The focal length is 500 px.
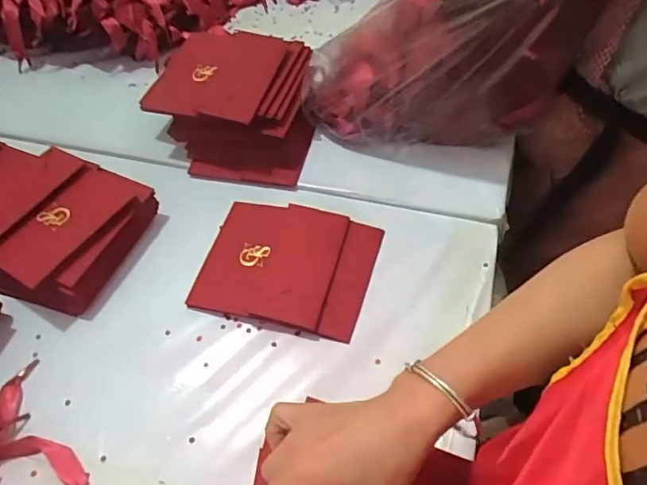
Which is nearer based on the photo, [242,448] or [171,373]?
[242,448]

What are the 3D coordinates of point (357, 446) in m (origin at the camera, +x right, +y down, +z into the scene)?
(0.019, 0.117, 0.286)

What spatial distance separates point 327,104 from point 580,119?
0.295 m

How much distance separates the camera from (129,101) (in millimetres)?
732

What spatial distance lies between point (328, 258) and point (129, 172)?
1.002ft

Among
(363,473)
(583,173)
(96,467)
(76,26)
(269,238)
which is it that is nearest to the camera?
(363,473)

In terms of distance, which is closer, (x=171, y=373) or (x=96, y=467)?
(x=96, y=467)

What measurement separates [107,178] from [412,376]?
1.362 ft

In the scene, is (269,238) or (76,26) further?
(76,26)

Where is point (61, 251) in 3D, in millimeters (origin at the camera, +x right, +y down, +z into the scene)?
(-260, 9, 499)

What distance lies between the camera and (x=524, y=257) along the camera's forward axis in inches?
27.08

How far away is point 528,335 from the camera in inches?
12.11

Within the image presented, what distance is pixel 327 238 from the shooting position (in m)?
0.541

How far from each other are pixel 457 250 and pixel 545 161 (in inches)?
7.35

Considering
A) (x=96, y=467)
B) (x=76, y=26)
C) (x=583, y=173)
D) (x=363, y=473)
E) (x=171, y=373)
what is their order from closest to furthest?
1. (x=363, y=473)
2. (x=96, y=467)
3. (x=171, y=373)
4. (x=583, y=173)
5. (x=76, y=26)

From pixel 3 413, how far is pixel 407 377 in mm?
372

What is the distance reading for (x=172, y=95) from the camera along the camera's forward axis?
1.969 ft

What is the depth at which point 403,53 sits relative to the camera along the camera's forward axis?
1.640ft

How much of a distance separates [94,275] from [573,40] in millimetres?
534

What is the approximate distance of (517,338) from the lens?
309 mm

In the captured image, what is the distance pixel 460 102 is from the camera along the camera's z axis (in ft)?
1.834

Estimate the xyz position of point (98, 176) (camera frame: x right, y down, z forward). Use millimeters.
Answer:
(-249, -73, 556)

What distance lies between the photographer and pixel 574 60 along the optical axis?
525mm
